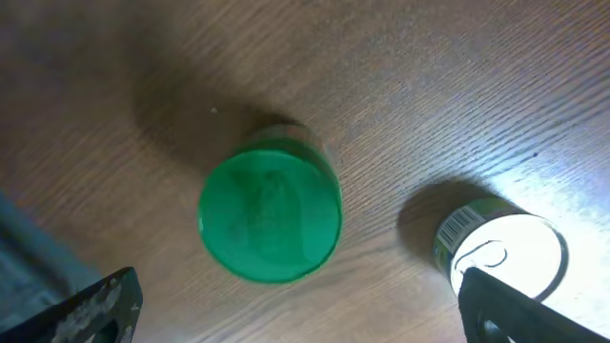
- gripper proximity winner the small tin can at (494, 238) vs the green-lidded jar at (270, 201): the green-lidded jar
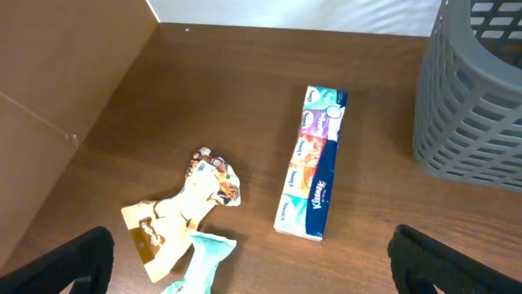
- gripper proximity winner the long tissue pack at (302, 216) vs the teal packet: the long tissue pack
